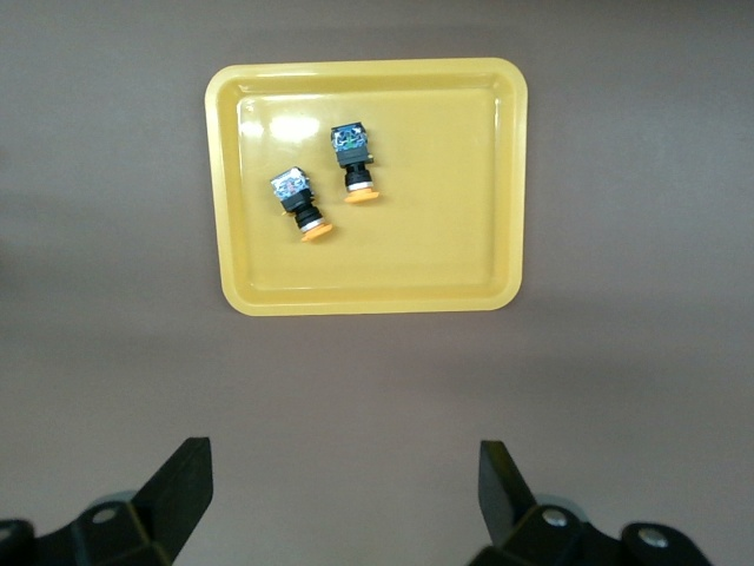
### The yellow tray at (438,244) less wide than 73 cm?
Yep.

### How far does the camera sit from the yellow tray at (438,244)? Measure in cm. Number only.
52.5

